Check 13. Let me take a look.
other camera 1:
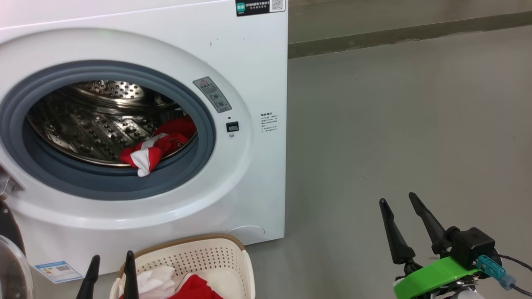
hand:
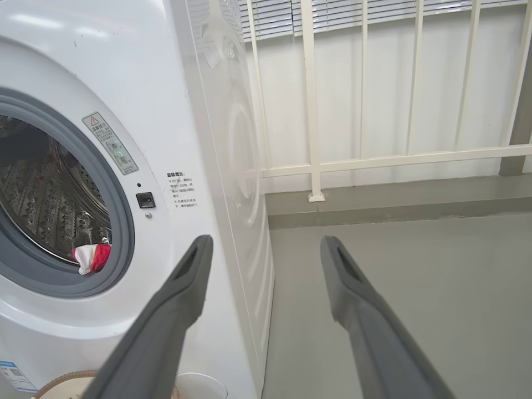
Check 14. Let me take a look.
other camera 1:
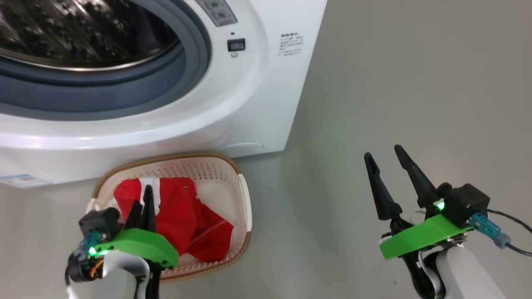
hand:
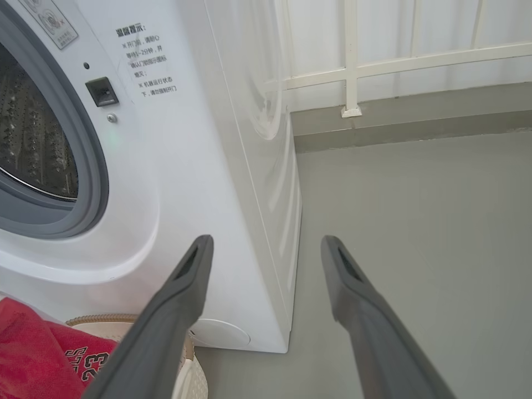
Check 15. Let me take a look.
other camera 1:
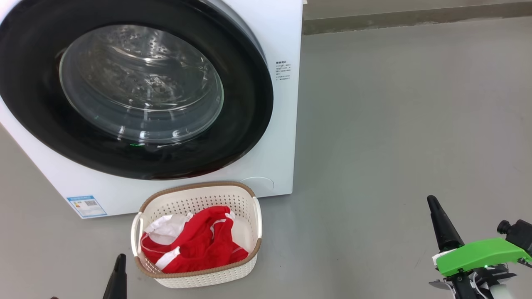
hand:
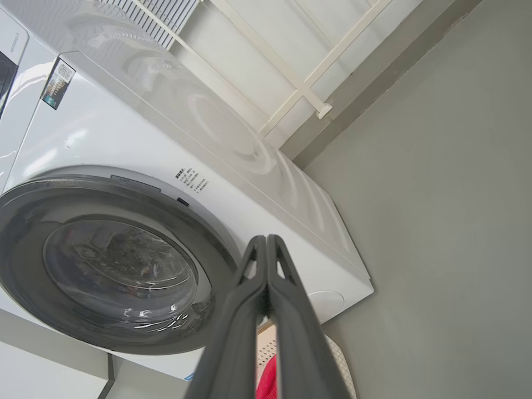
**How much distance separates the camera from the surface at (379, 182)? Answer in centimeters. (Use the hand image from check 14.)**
82.5 cm

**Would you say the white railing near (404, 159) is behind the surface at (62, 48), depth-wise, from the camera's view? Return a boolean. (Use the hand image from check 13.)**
true

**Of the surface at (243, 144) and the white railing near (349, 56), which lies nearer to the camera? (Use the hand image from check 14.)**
the surface at (243, 144)

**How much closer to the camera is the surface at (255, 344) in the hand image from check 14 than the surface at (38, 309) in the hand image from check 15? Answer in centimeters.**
8.4 cm

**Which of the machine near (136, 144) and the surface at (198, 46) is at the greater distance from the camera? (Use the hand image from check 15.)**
the surface at (198, 46)

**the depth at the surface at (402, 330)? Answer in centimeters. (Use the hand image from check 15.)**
51.2 cm

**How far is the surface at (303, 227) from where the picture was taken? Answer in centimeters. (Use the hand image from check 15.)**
53.1 cm

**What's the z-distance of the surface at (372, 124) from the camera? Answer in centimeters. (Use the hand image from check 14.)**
99.8 cm

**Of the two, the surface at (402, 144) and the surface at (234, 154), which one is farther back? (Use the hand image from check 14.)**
the surface at (402, 144)

